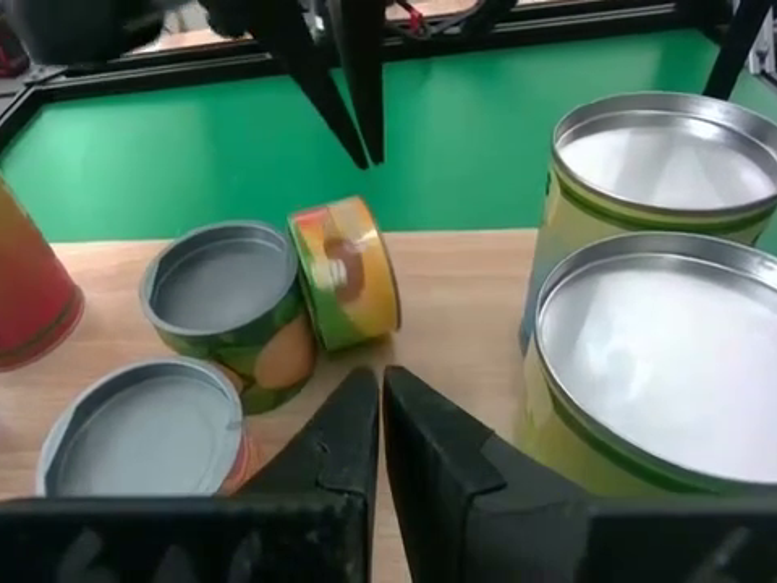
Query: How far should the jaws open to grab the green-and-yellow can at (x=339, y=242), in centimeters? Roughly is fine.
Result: 3 cm
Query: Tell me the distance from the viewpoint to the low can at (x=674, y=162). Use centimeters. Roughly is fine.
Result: 16 cm
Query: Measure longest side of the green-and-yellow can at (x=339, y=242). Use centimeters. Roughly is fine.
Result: 6 cm
